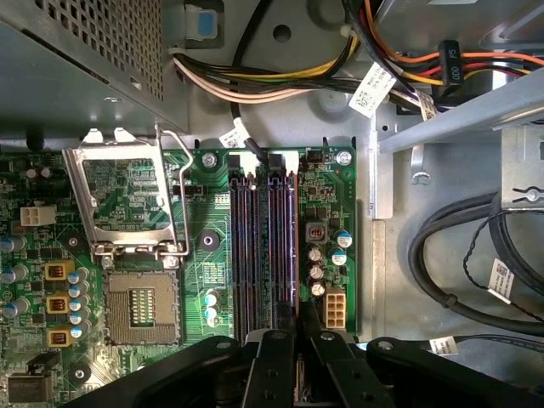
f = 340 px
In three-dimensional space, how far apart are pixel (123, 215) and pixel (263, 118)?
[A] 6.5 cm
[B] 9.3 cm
[B] 9.3 cm
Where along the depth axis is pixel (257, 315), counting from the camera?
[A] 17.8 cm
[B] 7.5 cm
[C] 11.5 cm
[A] 17.8 cm
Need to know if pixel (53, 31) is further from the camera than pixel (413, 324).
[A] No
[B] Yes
[A] No
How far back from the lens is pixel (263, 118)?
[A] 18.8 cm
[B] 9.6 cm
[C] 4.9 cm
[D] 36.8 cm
[A] 18.8 cm
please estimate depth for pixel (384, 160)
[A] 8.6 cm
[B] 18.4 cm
[B] 18.4 cm
